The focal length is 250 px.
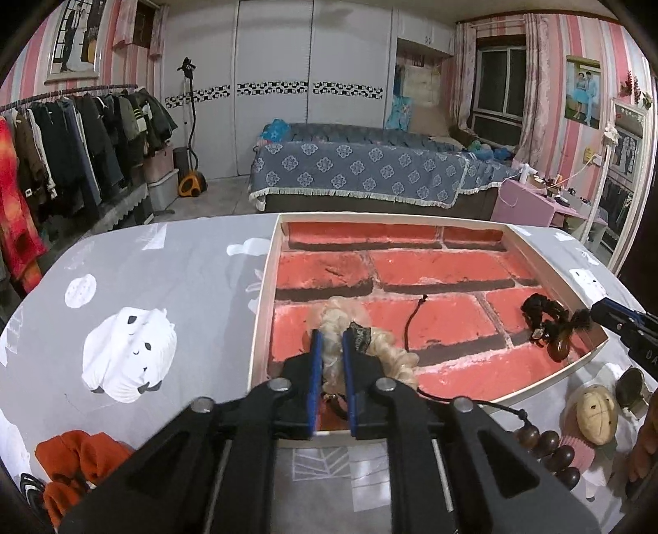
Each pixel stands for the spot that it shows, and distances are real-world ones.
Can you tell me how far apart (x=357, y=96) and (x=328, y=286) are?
3.369 meters

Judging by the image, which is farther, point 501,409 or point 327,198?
point 327,198

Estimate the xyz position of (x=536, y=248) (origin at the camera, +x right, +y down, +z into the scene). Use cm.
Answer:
(35.4, -3.6, 32.3)

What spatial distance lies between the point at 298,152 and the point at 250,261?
110.4 cm

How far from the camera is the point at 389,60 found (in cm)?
241.3

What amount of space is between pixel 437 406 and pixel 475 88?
12.796 ft

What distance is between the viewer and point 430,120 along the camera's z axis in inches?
115.62

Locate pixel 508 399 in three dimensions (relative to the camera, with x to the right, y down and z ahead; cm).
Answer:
(11.2, 8.1, 11.3)

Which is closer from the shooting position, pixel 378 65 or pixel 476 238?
pixel 476 238

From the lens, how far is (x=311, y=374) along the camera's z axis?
0.081m

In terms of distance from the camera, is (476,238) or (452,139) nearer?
(476,238)

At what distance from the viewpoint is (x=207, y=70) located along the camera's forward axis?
213.5 cm

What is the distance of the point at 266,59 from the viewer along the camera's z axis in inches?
87.77

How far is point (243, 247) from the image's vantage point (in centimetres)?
28.6

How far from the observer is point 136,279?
0.222 meters

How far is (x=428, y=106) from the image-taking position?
113.39 inches

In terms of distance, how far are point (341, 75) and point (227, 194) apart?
2074mm

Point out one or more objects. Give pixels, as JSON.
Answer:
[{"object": "thin black cord", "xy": [407, 328]}, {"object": "cream braided hair tie", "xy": [341, 324]}, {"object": "shallow white box", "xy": [267, 288]}, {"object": "beige plush head clip", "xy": [596, 415]}]
